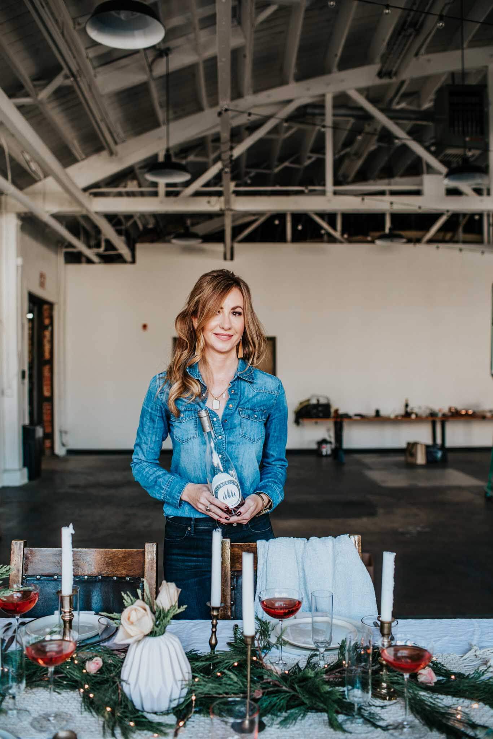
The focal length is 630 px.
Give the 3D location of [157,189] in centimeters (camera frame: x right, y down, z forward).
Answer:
(-121, -245, 852)

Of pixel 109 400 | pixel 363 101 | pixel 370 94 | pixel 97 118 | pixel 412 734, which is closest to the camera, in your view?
pixel 412 734

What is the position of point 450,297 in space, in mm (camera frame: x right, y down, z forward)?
(3750, -1317, 11500)

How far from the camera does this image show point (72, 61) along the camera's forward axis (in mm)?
5094

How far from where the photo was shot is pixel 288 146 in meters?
10.3

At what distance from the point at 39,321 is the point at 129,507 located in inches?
206

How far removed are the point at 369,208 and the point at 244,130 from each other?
2.17m

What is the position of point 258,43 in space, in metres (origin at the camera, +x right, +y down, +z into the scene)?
(0.13, -3.45, 6.62)

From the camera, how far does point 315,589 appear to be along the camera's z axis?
179 cm

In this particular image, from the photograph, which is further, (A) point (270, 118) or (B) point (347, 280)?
(B) point (347, 280)

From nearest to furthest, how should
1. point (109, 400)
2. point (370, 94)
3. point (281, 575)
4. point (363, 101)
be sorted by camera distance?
point (281, 575), point (363, 101), point (370, 94), point (109, 400)

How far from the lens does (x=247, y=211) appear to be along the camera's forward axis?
856 cm

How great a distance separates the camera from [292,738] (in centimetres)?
112

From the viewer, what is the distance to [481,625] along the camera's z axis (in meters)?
1.66

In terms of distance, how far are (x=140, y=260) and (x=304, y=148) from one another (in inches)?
138

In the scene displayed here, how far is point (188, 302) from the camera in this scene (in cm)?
202

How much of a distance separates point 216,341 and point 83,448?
9844 mm

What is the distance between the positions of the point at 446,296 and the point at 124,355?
5954mm

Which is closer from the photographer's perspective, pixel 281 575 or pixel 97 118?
pixel 281 575

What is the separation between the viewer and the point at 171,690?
1.16 metres

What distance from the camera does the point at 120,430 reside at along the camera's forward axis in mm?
11258

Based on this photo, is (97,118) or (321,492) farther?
(321,492)

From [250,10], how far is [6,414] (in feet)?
18.1
